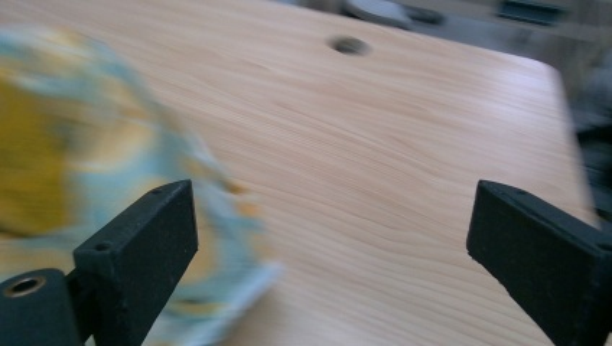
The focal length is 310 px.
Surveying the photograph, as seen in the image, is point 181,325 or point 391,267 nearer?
point 181,325

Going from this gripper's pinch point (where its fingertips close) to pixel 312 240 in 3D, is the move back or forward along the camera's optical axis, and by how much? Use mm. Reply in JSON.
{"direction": "forward", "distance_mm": 98}

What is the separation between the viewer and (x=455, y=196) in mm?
241

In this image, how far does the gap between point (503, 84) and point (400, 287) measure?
11.68 inches

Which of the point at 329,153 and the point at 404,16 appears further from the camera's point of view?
the point at 404,16

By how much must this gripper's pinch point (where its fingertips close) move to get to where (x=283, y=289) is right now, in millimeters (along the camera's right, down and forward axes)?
(-22, 63, 75)

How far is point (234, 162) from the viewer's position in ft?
0.838

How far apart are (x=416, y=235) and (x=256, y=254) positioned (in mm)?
110

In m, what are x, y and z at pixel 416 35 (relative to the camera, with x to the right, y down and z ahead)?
(0.156, -0.193, 0.438)

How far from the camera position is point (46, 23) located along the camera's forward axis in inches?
15.85

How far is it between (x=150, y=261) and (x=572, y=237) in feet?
0.303

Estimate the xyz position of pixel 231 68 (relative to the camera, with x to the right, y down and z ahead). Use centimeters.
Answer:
(-8.3, -11.7, 35.2)

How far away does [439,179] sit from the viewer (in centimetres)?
25.3

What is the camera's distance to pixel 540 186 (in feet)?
0.832

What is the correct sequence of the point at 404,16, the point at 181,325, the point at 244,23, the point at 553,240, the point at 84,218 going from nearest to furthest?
the point at 553,240 < the point at 181,325 < the point at 84,218 < the point at 244,23 < the point at 404,16

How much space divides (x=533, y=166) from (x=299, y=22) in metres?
0.342

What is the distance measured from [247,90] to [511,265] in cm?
29.1

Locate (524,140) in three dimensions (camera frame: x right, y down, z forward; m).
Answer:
(0.206, -0.030, 0.293)

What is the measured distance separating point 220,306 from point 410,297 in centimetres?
11.2

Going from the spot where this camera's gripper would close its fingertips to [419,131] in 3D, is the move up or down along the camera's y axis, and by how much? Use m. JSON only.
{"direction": "up", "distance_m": 0.045}

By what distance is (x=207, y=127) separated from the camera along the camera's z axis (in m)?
0.283

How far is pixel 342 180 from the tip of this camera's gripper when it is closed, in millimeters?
137

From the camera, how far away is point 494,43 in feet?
5.590

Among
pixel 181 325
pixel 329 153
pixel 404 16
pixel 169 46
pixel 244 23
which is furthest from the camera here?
pixel 404 16

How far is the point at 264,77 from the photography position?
0.344m

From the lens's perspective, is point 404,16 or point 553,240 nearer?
point 553,240

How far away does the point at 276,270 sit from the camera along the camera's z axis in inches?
7.67
